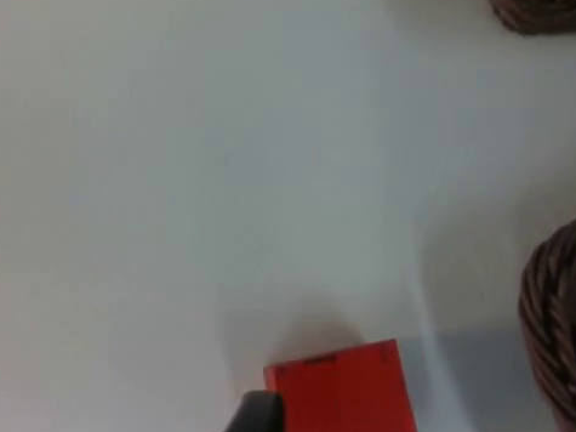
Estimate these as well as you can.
- What depth does the camera see the spot at pixel [121, 51] at in mm? Format: JSON
- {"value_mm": 348}
- What depth does the camera see the spot at pixel [163, 188] at in mm? Format: JSON
- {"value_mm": 335}
- What depth does the camera see the spot at pixel [484, 217] at in mm? Format: JSON
- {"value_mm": 347}
- What depth does the camera see the spot at pixel [358, 39] at in mm? Format: JSON
- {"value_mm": 363}
- What depth does the camera see the spot at pixel [454, 178] at in mm? Format: JSON
- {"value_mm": 350}
- What depth does the camera see the spot at pixel [21, 415] at in mm? Format: JSON
- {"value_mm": 306}
- The spot at pixel [271, 148] is how far from the camera in mm? Format: JSON
- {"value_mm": 345}
